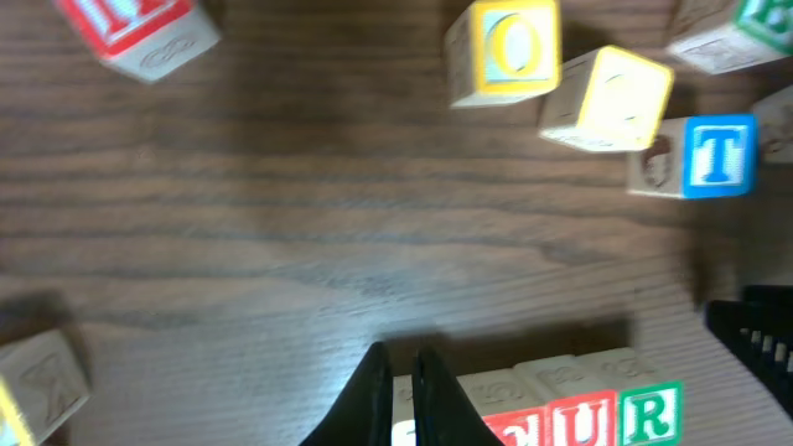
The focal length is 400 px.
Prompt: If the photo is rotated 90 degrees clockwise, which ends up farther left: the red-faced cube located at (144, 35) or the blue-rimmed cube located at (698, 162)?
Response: the blue-rimmed cube

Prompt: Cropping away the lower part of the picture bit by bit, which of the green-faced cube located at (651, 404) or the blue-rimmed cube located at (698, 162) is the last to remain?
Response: the blue-rimmed cube

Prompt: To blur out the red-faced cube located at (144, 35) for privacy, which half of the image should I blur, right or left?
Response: left

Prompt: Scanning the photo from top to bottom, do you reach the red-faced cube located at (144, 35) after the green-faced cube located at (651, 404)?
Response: no

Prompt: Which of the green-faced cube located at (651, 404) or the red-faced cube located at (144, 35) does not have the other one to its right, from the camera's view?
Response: the green-faced cube

